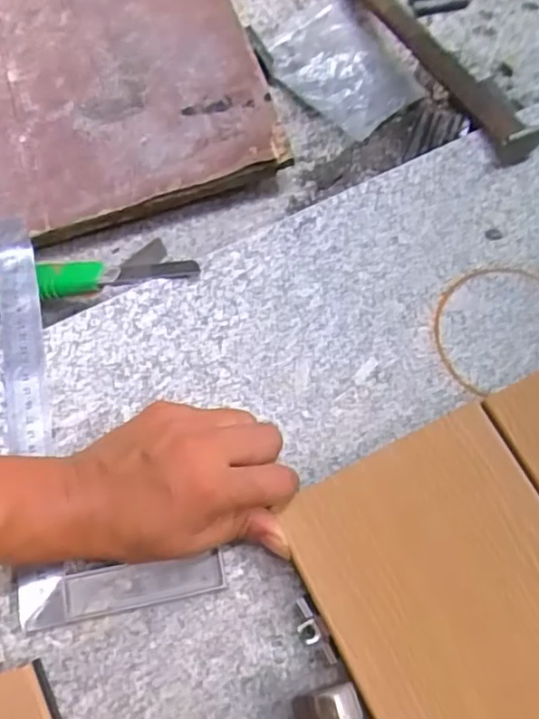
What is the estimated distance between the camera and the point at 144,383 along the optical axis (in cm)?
42.6

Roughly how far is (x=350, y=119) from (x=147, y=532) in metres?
0.415

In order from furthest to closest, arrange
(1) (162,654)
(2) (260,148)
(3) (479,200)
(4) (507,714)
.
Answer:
(2) (260,148), (3) (479,200), (1) (162,654), (4) (507,714)

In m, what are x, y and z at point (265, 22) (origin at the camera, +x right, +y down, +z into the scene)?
(-0.004, -0.332, 0.624)

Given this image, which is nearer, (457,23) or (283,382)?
(283,382)

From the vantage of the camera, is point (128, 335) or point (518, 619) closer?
point (518, 619)

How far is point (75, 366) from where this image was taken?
43.0 cm

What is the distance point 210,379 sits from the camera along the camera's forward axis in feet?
1.398

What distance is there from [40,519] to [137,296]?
0.567 feet

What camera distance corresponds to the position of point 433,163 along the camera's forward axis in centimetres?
48.2

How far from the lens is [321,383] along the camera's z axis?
42.6 centimetres

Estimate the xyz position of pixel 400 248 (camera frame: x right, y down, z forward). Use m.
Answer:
(0.095, -0.080, 0.458)

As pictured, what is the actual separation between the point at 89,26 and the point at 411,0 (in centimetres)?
31.4

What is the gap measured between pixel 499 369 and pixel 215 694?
27.0cm

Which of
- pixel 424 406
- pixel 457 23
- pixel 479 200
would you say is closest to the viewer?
pixel 424 406

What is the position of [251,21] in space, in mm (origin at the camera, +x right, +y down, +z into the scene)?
(-18, -333, 624)

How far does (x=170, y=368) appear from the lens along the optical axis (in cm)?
43.0

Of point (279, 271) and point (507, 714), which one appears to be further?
point (279, 271)

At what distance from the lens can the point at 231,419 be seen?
0.380 m

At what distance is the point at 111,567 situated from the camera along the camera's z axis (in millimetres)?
383

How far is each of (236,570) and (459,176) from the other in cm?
32.5

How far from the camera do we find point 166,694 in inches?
14.34

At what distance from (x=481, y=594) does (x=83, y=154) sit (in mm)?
443
